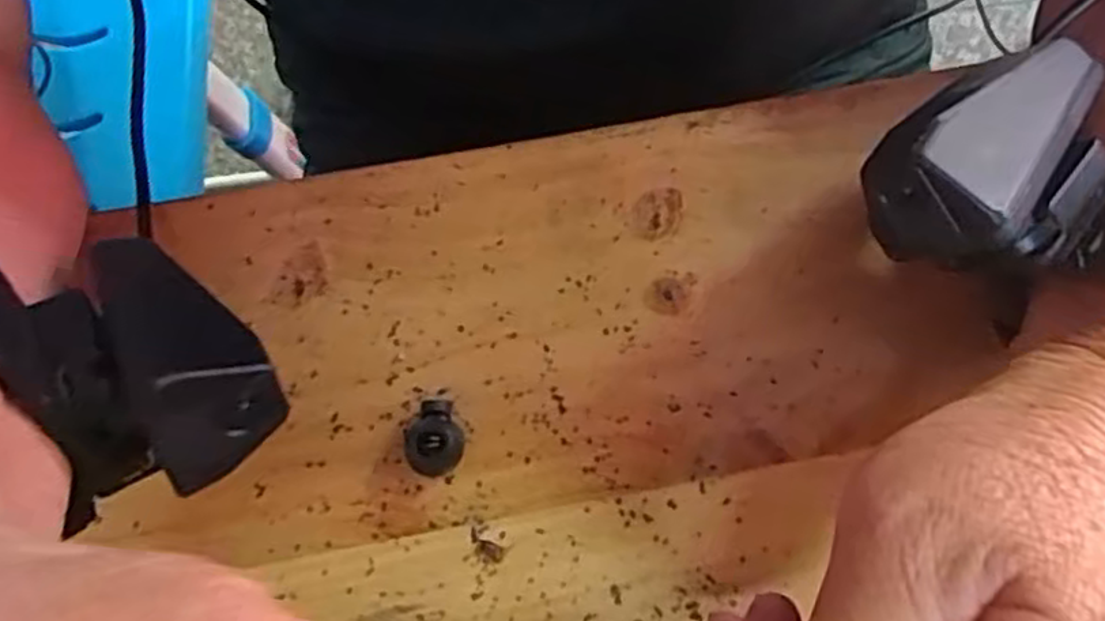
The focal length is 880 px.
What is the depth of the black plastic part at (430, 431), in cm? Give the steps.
Opposite edges: (434, 395), (434, 478)
Actual span ≈ 2.3 cm
Span in the image = 478 − 395 = 83 px
Distance from the camera = focal length × actual span / span in the image = 880 × 2.3 / 83 = 24.4 cm
